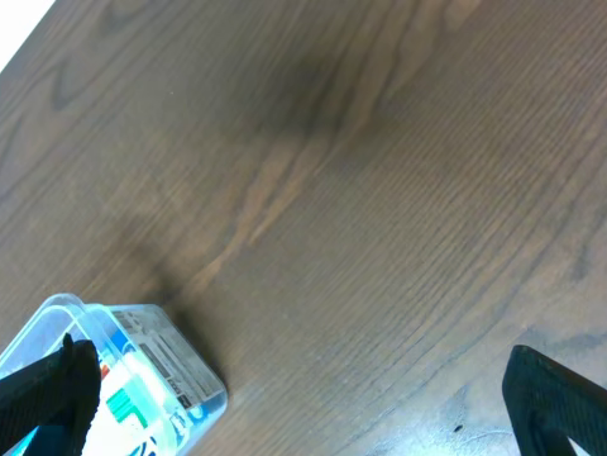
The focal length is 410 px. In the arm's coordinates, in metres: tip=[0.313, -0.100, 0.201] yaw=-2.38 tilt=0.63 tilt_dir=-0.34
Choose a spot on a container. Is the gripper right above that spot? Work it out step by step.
Container: pixel (162, 393)
Where the gripper would land: (393, 311)
Error right in the picture ≈ -0.146 m
Error up in the picture ≈ -0.054 m
Picture right, in the arm's axes = (cos(yaw), sin(yaw)) = (cos(-2.38), sin(-2.38)) = (-0.724, -0.690)
Picture up, in the arm's axes = (-sin(yaw), cos(yaw)) = (0.690, -0.724)
Move = error right * picture right + error up * picture up = -0.146 * (-0.724, -0.690) + (-0.054) * (0.690, -0.724) = (0.068, 0.140) m
Target = tip + move = (0.313, -0.100) + (0.068, 0.140) = (0.381, 0.040) m
Length of the move = sqrt(0.068^2 + 0.140^2) = 0.156 m
Lined up (within 0.02 m)? 0.156 >= 0.02, so no
